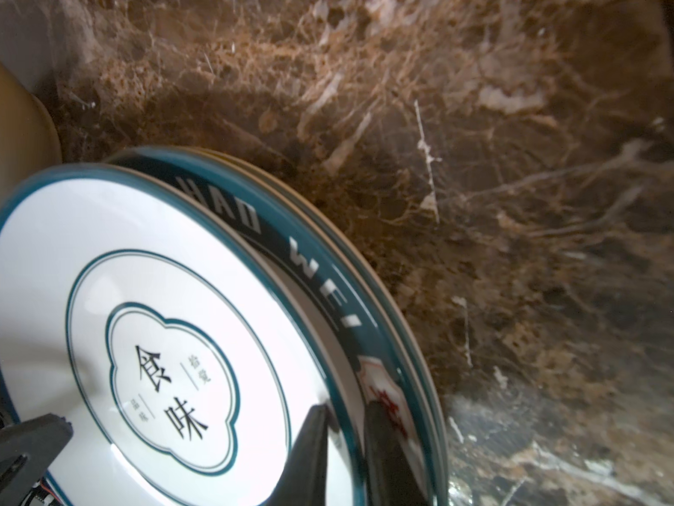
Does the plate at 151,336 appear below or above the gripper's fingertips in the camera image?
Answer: Above
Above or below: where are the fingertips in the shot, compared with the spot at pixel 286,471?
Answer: Above
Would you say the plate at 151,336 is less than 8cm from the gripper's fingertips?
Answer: No
